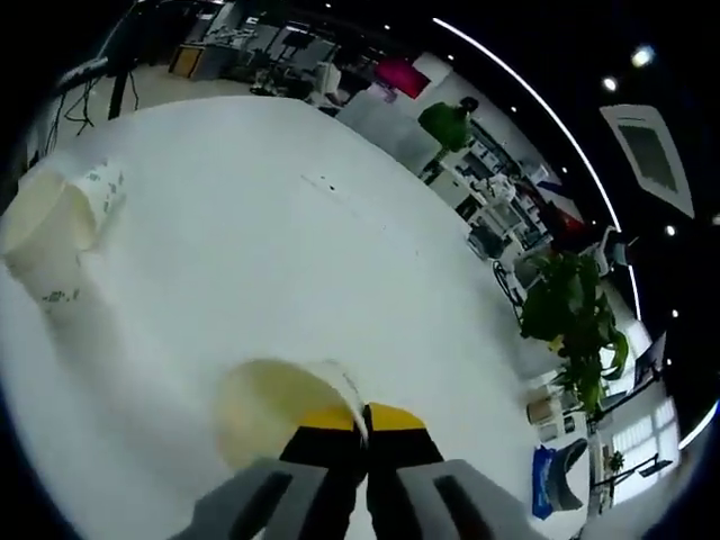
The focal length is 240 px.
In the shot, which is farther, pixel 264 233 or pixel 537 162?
pixel 537 162

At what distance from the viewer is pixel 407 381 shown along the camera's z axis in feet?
0.825

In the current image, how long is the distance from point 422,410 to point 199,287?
0.262m

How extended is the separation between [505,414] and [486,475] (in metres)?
0.137

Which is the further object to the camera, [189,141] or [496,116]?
[496,116]

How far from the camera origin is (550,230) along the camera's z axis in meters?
2.711

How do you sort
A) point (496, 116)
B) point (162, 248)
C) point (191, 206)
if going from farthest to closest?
point (496, 116) > point (191, 206) > point (162, 248)

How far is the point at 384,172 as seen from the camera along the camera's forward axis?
0.657m

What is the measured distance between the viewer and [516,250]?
245.2 cm

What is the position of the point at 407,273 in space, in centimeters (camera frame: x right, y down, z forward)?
(7.7, -2.6, 38.3)

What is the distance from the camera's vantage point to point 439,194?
2389 millimetres

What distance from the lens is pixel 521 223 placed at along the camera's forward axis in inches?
88.25

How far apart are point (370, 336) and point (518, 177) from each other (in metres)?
5.088

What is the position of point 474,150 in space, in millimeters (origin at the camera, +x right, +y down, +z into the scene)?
(2127, -2623, 3511)

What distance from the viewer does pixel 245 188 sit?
10.97 inches

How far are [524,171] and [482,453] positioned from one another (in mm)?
5200

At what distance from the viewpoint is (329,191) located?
0.396 m

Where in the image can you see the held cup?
[276,406]
